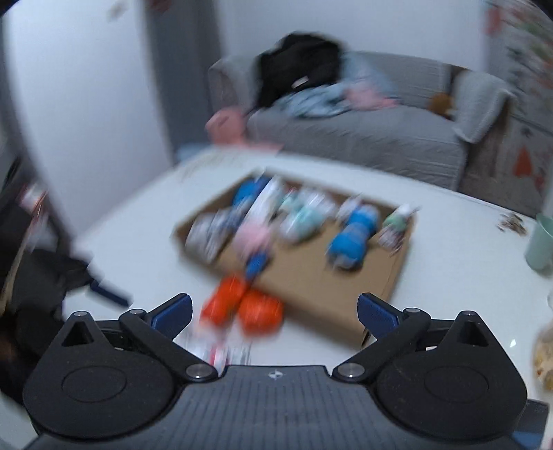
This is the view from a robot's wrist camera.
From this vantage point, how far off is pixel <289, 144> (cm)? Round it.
Approximately 127 cm.
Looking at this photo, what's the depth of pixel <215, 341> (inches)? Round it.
Approximately 11 in.
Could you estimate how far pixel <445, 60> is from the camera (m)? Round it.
Approximately 1.09 m.
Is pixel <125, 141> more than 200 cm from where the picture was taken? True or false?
False.
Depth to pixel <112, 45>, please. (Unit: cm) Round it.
Approximately 95 cm.
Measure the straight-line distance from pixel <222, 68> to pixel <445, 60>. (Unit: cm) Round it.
Approximately 135 cm.
